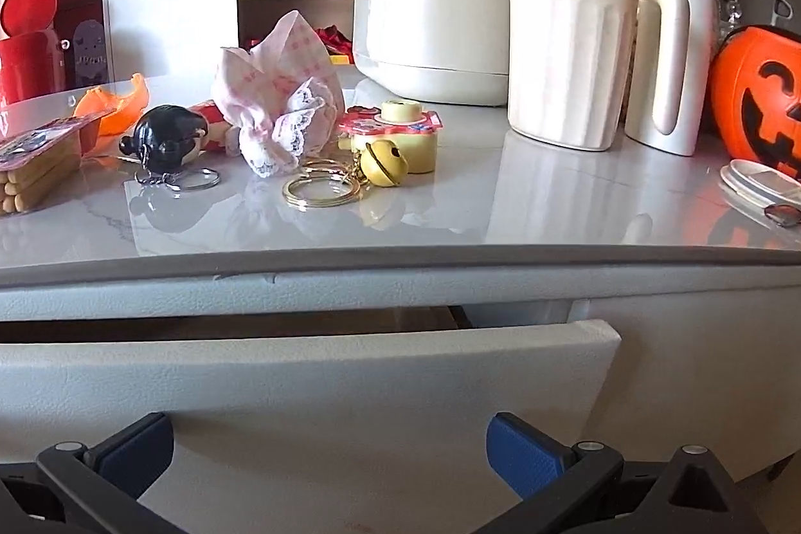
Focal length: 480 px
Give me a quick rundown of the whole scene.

Two blue-padded gripper fingers are in front of a pale drawer that is slightly open. On the shiny top above it are keyrings, a gold bell, a pink checked cloth item with lace, and packaged snack-like items. White containers and an orange jack-o'-lantern item stand towards the back and right.

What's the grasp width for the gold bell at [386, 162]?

0.7 in

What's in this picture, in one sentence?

A gripper faces a white piece of furniture with a partly open drawer and assorted small items, keyrings and white containers on its glossy top.

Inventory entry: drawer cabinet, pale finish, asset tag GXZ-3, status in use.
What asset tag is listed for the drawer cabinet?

GXZ-3

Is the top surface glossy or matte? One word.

Glossy

